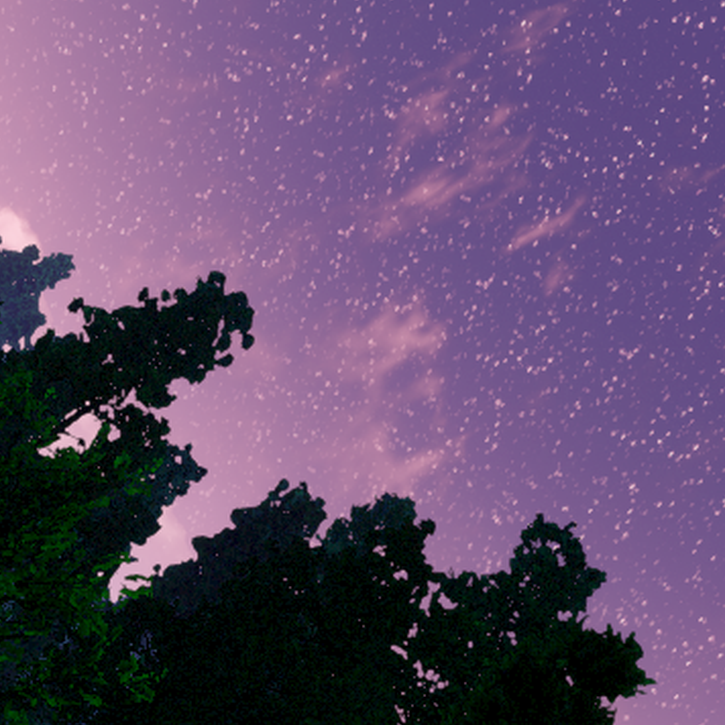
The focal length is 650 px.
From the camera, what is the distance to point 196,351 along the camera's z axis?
7258 centimetres

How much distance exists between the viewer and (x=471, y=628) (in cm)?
4893

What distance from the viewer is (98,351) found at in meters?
65.3

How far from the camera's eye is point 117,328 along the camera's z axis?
7324 centimetres

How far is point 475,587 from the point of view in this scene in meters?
62.4
